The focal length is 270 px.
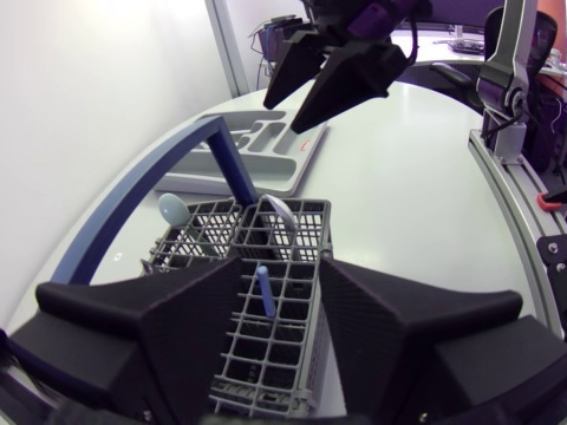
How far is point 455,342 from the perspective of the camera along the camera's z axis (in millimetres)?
38

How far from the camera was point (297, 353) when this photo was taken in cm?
14.1

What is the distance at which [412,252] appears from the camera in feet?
0.979

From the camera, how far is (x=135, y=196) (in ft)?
0.346

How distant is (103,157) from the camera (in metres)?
0.631

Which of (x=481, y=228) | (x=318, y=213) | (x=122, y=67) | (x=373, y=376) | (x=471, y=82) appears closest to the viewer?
(x=373, y=376)

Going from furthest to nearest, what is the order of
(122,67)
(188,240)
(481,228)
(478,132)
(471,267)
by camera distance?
1. (122,67)
2. (478,132)
3. (481,228)
4. (471,267)
5. (188,240)

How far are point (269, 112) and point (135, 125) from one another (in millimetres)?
471

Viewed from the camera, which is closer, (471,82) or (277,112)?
(277,112)

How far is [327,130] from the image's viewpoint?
0.567 meters

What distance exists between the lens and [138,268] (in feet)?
1.234

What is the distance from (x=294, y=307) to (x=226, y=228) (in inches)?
3.76

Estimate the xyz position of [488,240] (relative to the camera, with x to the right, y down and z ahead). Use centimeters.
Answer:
(26.6, 4.2, 27.3)

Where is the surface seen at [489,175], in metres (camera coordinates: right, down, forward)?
(0.331, -0.053, 0.334)

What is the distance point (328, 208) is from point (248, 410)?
0.514ft

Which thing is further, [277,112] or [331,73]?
[277,112]

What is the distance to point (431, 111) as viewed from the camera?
550 mm

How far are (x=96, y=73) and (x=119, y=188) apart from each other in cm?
74.8

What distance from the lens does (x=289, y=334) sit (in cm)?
15.0

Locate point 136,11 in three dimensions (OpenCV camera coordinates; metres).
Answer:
(-0.519, -0.686, 0.627)

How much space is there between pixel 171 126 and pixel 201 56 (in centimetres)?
40.7

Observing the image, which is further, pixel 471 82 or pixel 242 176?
pixel 471 82

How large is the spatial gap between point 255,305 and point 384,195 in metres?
0.287
